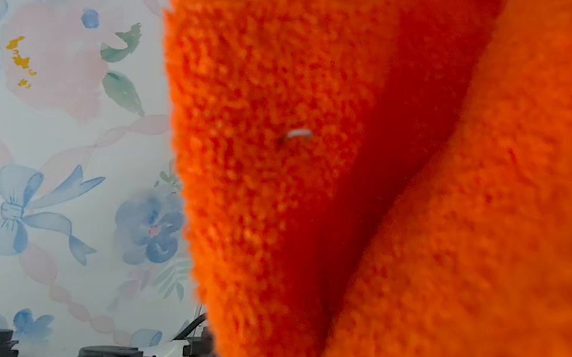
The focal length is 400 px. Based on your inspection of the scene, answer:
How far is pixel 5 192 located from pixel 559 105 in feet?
2.688

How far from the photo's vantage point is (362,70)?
2.35 inches

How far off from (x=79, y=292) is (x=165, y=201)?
212mm

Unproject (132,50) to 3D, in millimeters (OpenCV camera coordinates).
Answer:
(-278, -221, 759)

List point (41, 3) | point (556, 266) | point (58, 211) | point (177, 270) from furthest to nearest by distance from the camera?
point (177, 270) > point (58, 211) > point (41, 3) > point (556, 266)

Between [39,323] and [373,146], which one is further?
[39,323]

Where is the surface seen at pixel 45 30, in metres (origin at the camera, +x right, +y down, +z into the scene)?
(-0.390, -0.230, 0.690)

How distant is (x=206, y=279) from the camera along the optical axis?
0.066 m

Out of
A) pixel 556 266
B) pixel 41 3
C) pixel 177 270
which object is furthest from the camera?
pixel 177 270

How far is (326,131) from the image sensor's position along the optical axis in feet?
0.201

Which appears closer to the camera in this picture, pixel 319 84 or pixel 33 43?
pixel 319 84

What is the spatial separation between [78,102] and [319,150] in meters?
0.771

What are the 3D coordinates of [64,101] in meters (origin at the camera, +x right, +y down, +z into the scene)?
(-0.372, -0.125, 0.721)

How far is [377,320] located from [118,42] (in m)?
0.793

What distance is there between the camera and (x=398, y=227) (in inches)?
2.58

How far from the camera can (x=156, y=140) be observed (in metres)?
0.808

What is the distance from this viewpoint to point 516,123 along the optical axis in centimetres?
5.4

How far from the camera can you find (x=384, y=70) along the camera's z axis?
0.060m

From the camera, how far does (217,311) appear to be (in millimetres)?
67

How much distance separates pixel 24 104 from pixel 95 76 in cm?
11.3

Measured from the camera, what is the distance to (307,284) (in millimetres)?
66

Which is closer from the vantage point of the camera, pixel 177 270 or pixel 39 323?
pixel 39 323

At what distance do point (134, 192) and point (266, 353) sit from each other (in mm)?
794
